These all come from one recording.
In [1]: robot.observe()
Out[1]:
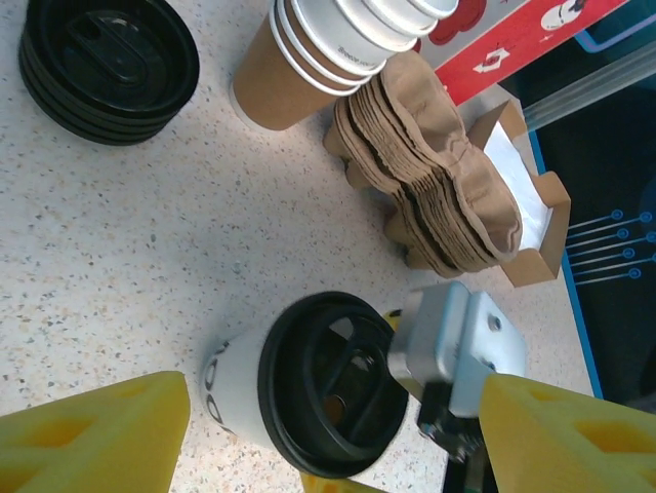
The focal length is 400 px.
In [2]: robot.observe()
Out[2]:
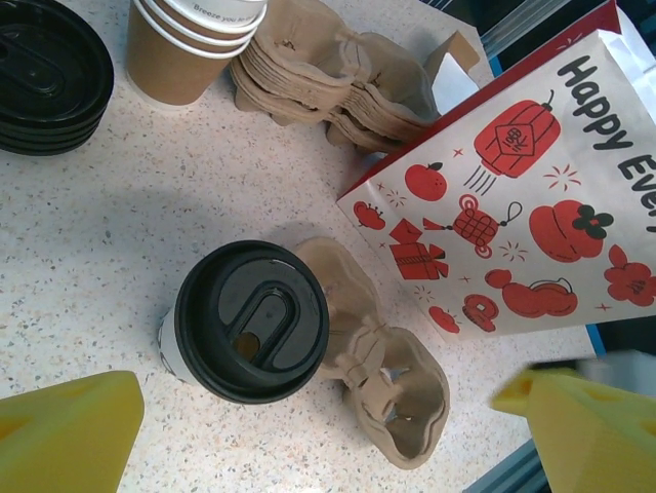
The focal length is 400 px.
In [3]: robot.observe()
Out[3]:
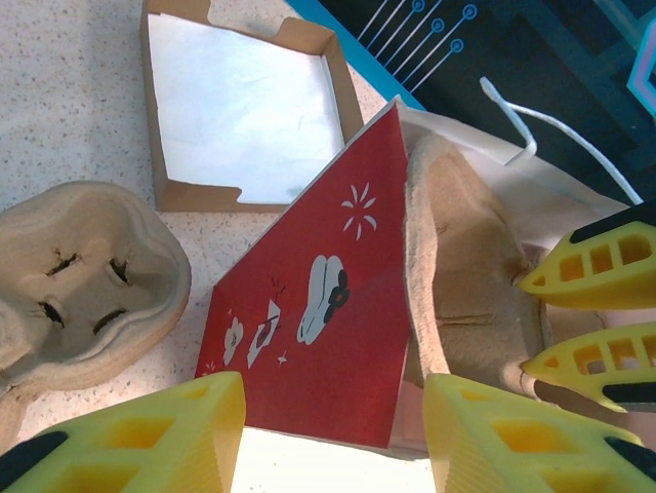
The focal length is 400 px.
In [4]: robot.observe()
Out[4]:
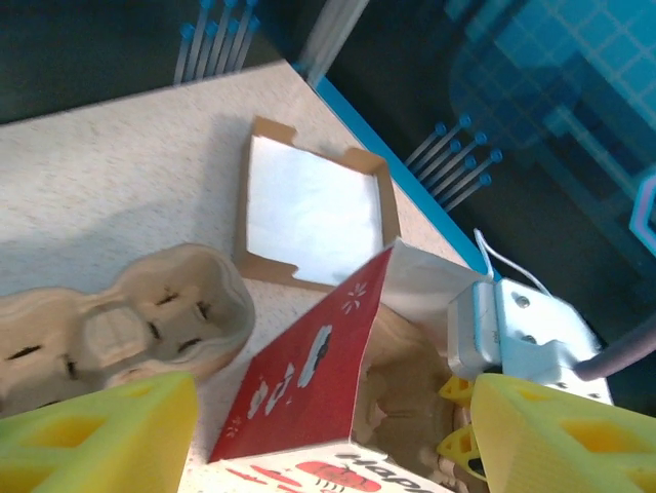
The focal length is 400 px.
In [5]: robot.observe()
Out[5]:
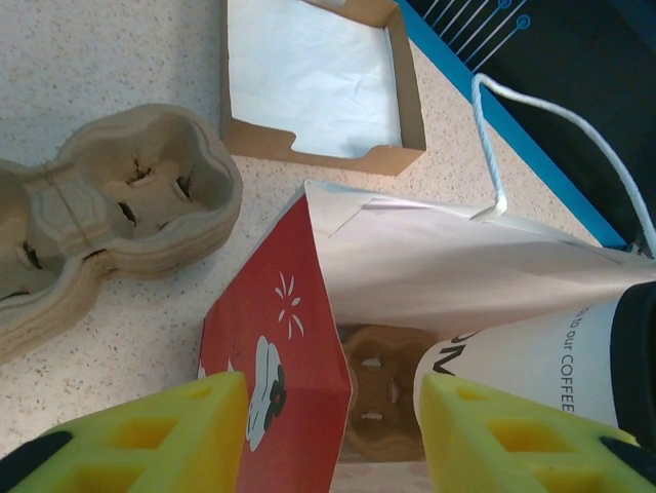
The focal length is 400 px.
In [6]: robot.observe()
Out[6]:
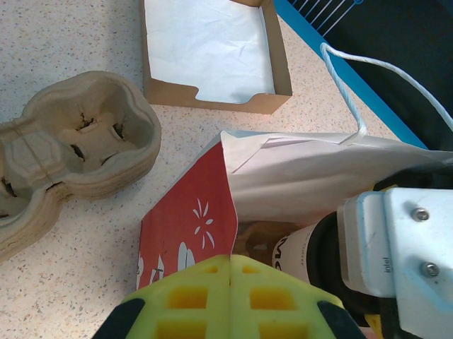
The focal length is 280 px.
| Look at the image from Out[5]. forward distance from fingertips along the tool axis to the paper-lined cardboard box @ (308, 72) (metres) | 0.41 |
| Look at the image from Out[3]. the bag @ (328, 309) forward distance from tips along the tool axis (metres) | 0.05 |
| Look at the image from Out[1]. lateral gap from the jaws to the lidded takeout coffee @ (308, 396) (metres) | 0.01 left |
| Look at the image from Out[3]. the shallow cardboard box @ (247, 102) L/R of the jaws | left |
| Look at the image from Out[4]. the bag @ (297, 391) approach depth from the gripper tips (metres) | 0.10 |
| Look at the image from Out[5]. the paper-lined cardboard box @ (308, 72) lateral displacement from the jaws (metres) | 0.03 left |
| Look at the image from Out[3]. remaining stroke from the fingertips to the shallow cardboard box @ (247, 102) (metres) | 0.36 |
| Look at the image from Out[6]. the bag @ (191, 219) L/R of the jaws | left |
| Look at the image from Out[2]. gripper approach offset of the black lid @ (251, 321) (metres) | 0.10 |
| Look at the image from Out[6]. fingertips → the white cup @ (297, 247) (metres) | 0.16 |
